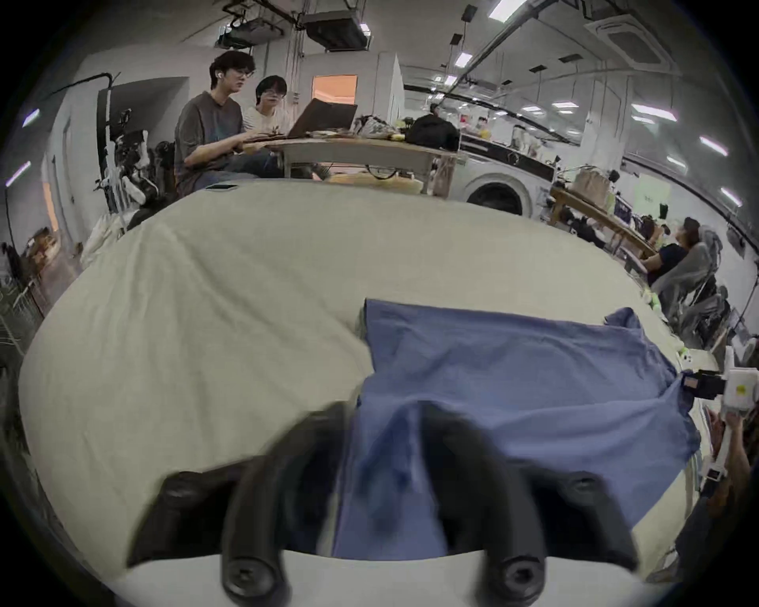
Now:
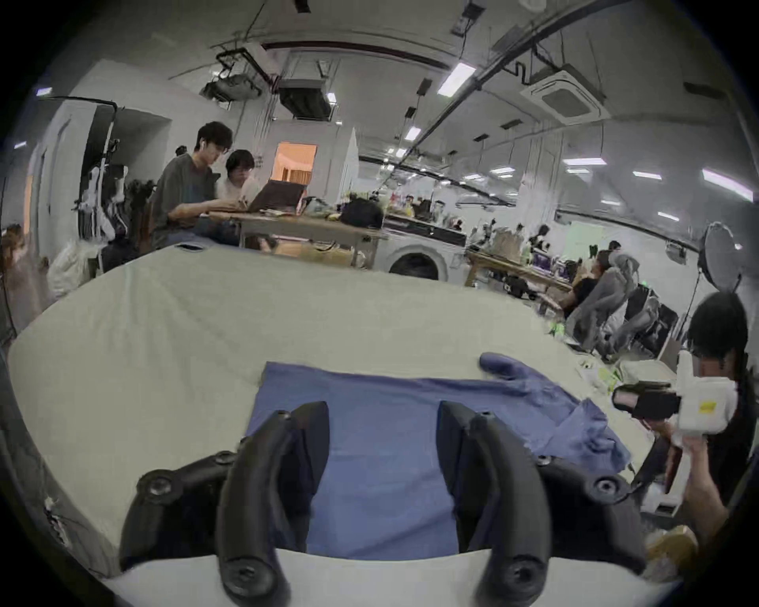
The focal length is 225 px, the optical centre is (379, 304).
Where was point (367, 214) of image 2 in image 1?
[439, 133]
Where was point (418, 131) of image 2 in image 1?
[468, 57]
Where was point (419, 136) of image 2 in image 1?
[469, 63]
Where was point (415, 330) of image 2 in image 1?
[545, 290]
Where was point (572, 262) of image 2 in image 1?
[648, 219]
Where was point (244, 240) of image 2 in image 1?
[290, 171]
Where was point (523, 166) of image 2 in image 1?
[587, 104]
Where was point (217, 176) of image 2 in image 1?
[244, 107]
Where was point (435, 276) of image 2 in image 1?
[519, 212]
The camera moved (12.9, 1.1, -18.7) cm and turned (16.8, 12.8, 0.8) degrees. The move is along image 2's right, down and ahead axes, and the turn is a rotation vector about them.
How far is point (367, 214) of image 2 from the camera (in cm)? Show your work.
In image 1: (439, 133)
Lens distortion: too large to triangulate
Estimated depth ≈ 122.4 cm
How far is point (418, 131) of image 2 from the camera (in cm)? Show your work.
In image 1: (468, 57)
Lens distortion: too large to triangulate
Estimated depth ≈ 519.8 cm
